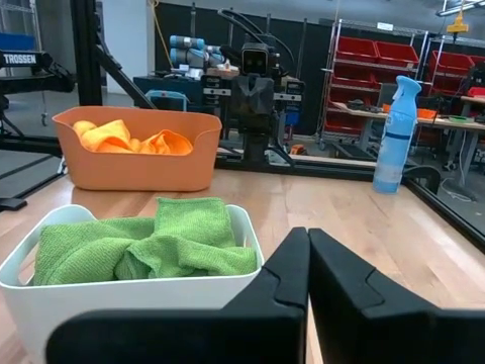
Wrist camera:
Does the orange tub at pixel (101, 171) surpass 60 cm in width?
No
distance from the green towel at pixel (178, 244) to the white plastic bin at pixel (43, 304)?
Close to 9.8 cm.
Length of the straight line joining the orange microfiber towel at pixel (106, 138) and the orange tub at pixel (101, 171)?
About 5.8 cm, straight-line.
